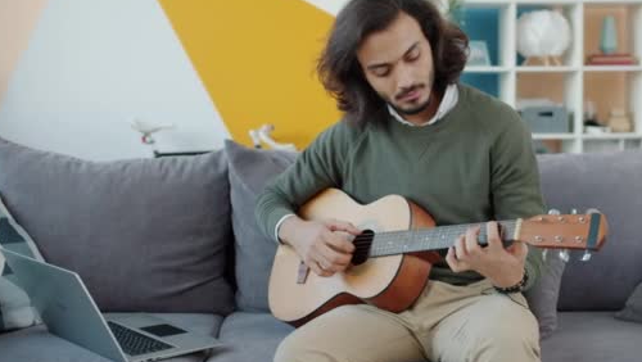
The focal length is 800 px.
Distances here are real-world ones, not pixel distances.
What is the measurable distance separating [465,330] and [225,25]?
2.56 m

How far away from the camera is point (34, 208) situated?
2177mm

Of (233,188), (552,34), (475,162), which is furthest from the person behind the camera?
(552,34)

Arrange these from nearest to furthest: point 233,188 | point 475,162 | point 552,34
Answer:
point 475,162 < point 233,188 < point 552,34

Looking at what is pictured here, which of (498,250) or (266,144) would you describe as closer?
(498,250)

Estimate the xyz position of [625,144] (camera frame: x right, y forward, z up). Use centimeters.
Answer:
(143, 371, 17)

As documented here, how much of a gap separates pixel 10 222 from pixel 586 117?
8.82 feet

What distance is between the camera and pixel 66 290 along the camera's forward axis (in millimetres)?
1660

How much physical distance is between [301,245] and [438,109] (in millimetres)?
440

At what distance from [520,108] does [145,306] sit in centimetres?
213

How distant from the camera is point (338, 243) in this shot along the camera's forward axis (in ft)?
5.68

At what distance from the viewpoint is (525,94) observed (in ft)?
12.8

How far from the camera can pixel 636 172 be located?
6.56 feet

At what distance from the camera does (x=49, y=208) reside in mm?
2176

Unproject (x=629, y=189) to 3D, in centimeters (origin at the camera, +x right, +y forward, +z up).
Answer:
(77, 199, -2)

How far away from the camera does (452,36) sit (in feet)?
6.12

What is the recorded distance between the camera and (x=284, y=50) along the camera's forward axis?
12.4 feet

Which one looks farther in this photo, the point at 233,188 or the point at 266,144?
the point at 266,144

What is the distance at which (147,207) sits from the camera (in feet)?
7.14

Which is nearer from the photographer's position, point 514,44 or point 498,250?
point 498,250

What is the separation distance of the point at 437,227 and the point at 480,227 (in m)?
0.16

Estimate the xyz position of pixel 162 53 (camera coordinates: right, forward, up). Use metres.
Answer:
(-0.75, 3.78, 0.61)

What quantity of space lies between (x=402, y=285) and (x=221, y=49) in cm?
239
